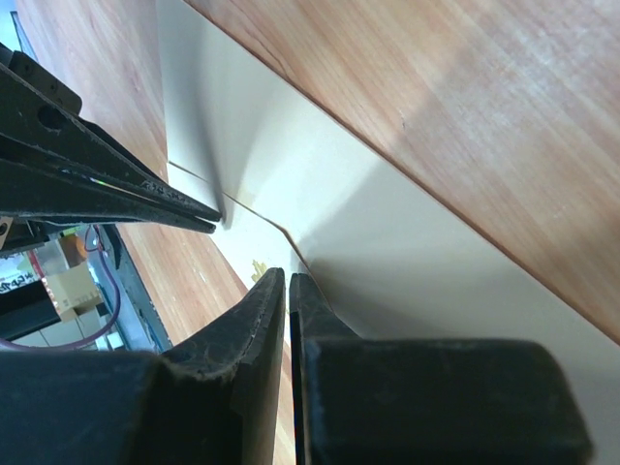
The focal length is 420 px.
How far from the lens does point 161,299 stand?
40.3 cm

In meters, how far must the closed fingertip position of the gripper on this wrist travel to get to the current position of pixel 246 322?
0.054

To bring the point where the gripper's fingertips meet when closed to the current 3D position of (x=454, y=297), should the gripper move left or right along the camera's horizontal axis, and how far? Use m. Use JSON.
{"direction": "right", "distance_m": 0.043}

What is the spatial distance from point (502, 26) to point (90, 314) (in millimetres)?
4286

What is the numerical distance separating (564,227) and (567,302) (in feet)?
0.049

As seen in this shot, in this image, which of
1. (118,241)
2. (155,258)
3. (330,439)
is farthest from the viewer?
(118,241)

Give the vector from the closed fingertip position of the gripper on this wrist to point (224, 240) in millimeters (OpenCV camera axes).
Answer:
(-35, -13, 59)

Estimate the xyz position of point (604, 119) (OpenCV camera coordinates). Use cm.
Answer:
(4.5, -1.7, 6.3)

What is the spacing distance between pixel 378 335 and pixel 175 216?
9.9cm

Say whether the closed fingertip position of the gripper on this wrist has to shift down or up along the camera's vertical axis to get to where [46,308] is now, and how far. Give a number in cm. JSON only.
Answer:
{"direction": "down", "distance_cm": 69.6}

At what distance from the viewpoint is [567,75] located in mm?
65

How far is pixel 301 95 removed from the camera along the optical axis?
120 mm

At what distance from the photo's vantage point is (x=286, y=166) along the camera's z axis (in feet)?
0.454

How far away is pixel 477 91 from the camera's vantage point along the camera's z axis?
7.8 cm

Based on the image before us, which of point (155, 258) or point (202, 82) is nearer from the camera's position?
point (202, 82)

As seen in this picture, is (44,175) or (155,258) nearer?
(44,175)

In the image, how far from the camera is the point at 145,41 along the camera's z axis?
20.5 centimetres

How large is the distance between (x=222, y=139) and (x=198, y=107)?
0.021 metres

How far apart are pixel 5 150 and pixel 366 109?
114 mm

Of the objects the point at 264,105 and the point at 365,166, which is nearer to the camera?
the point at 365,166

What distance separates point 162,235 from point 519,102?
0.283 m

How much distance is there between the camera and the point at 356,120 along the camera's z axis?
0.348 feet

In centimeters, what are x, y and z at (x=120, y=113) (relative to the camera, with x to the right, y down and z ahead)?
(-13.5, -8.5, 29.3)

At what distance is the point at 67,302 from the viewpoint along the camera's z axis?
3642 mm

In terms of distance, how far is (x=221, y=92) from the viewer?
0.155 metres

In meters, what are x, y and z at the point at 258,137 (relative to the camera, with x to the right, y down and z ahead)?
(-0.018, -0.034, 0.145)

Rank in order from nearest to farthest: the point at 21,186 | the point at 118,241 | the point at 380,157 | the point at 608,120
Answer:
the point at 608,120
the point at 380,157
the point at 21,186
the point at 118,241
